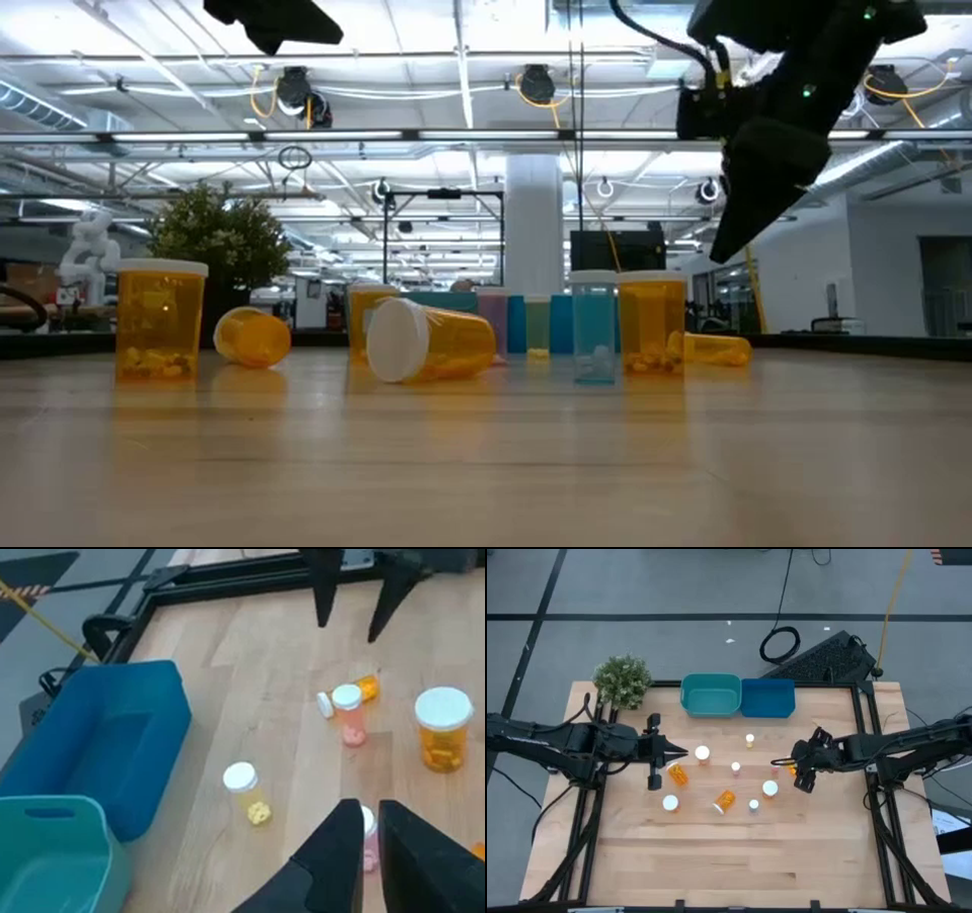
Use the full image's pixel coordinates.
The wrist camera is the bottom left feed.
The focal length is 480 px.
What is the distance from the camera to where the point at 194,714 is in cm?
56.0

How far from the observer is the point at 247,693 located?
0.556m

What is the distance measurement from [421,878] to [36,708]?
1192 mm

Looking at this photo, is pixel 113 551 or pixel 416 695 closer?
pixel 416 695

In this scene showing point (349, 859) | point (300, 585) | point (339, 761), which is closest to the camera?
point (349, 859)

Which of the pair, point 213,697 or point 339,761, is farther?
point 213,697

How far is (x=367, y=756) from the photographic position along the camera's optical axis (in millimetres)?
441

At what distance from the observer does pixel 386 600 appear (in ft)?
1.278

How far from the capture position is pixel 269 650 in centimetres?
59.8

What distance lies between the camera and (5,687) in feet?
7.877

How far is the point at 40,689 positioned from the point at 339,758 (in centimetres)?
210.3

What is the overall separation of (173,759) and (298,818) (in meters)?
0.155

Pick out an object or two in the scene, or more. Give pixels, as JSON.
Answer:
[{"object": "white-capped bottle", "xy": [370, 824]}]

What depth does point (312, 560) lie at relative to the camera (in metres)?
0.410

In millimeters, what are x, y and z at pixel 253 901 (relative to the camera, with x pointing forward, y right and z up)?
(64, 2, -23)

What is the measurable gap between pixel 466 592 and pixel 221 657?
31.8 centimetres

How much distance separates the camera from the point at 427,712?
1.210 ft

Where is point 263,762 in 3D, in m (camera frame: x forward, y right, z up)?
(0.476, 0.023, -0.031)
